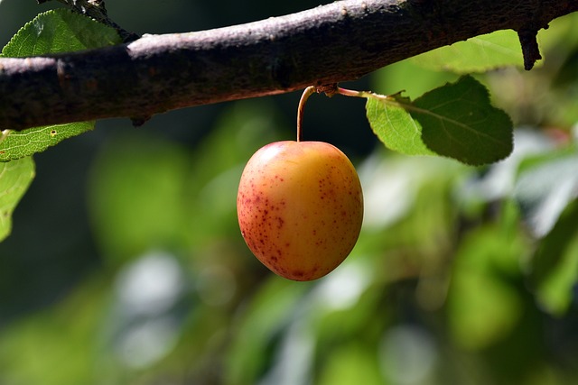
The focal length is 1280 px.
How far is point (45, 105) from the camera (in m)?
0.256
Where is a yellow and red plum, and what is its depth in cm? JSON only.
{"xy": [300, 207], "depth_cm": 30.0}
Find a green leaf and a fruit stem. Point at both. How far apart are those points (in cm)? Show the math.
Green leaf: at (444, 123), depth ~ 30.9 cm
Fruit stem: at (302, 108), depth ~ 31.1 cm
Offset in the image plane ~ 3.5 cm
Depth offset = 31.1 - 30.9 = 0.2 cm
Total distance = sqrt(offset in the image plane**2 + depth offset**2) = sqrt(3.5**2 + 0.2**2) = 3.5 cm
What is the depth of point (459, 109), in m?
0.309
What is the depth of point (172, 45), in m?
0.260
